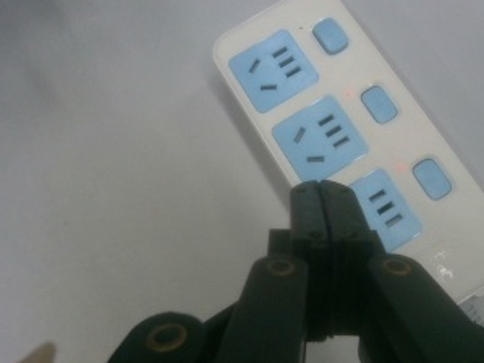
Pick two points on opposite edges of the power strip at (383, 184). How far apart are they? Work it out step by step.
Real size: about 16.4 cm
Endpoints: (259, 14), (467, 298)
Size in the image = sqrt((467 - 259)^2 + (298 - 14)^2) = 352 px
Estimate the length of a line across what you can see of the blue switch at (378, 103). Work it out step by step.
Real size: about 1.7 cm
Endpoints: (369, 90), (389, 119)
Size in the image = sqrt((389 - 369)^2 + (119 - 90)^2) = 35 px
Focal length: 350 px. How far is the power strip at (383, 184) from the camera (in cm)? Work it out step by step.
Depth = focal length * real size / size in the image = 350 * 16.4 / 352 = 16.3 cm
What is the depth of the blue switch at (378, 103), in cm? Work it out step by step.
Depth = focal length * real size / size in the image = 350 * 1.7 / 35 = 17.0 cm
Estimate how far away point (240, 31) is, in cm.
17.6
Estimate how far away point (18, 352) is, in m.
0.18
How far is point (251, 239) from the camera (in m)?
0.19
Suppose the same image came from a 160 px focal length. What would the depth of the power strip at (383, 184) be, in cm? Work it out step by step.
Depth = focal length * real size / size in the image = 160 * 16.4 / 352 = 7.5 cm
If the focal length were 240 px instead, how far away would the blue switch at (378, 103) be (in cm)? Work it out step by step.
Depth = focal length * real size / size in the image = 240 * 1.7 / 35 = 11.7 cm
